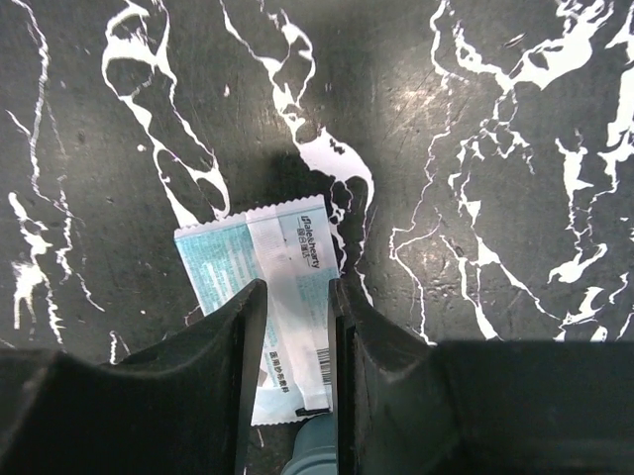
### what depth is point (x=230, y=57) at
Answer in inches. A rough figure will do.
5 in.

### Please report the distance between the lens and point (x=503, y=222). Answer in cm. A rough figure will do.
15 cm, roughly.

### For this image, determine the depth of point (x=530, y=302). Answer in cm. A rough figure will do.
Close to 16 cm.

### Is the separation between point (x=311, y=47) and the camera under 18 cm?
Yes

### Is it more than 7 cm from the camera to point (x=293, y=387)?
Yes

